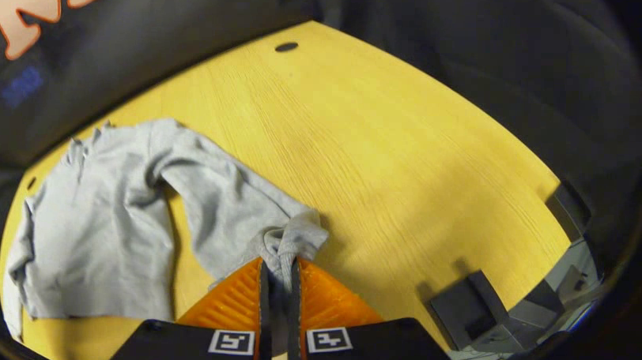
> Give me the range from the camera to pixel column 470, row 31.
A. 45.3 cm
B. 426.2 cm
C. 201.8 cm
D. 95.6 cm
A
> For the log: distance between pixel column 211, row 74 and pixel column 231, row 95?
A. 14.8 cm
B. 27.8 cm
A
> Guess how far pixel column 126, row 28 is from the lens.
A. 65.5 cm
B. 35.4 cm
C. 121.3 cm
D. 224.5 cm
B
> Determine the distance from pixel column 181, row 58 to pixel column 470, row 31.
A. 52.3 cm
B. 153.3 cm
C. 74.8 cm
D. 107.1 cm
C
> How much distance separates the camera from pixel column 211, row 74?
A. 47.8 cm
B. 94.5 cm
A
